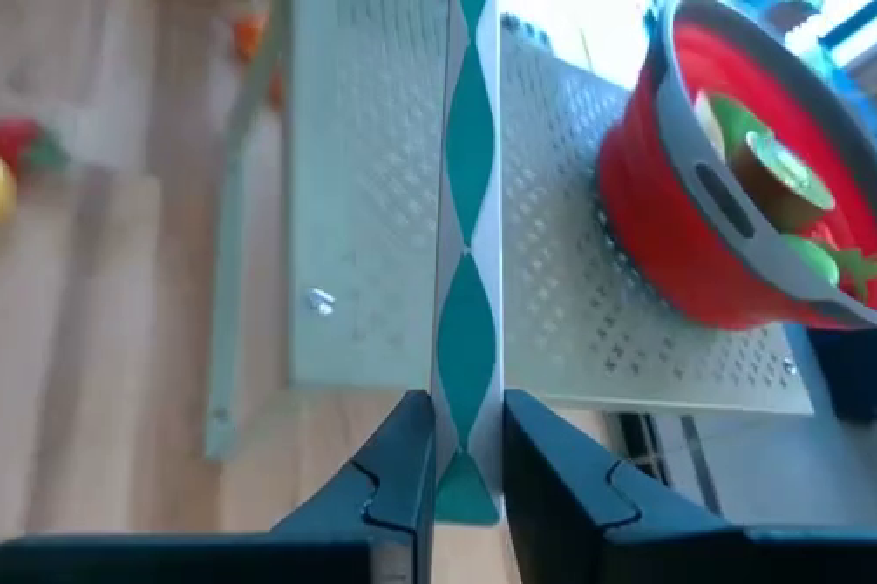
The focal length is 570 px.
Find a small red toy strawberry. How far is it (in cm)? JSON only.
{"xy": [21, 140], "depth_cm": 29.2}
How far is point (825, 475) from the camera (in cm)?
216.3
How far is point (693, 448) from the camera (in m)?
1.842
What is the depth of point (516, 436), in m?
0.086
